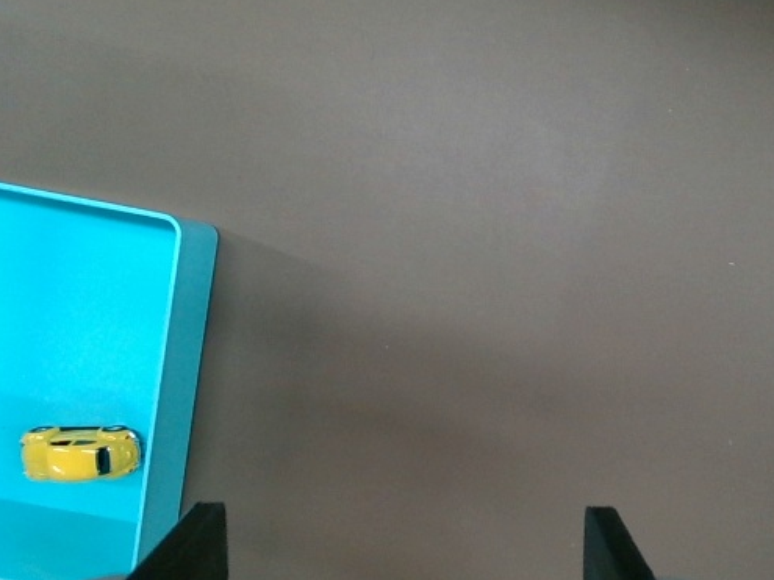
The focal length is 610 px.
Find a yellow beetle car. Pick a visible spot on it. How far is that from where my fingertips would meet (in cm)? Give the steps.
Where the fingertips would meet: at (407, 518), depth ≈ 16.4 cm
Yellow beetle car: at (82, 452), depth ≈ 54.2 cm
Forward = object depth - fingertip depth = 54.2 - 16.4 = 37.8 cm
Right of the fingertips ≈ -31.8 cm
Down from the fingertips ≈ 8.5 cm
Total distance = sqrt(forward^2 + right^2 + down^2) = sqrt(37.8^2 + (-31.8)^2 + 8.5^2) = 50.1 cm
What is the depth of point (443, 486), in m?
0.585
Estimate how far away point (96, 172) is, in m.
0.553
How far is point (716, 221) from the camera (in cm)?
55.4
